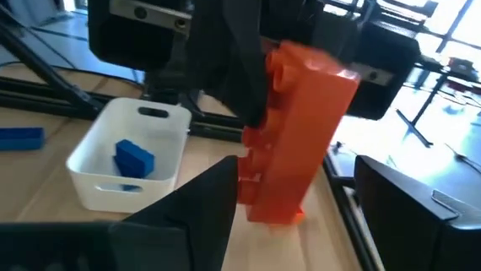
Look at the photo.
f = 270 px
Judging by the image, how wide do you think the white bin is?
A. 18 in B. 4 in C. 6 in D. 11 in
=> C
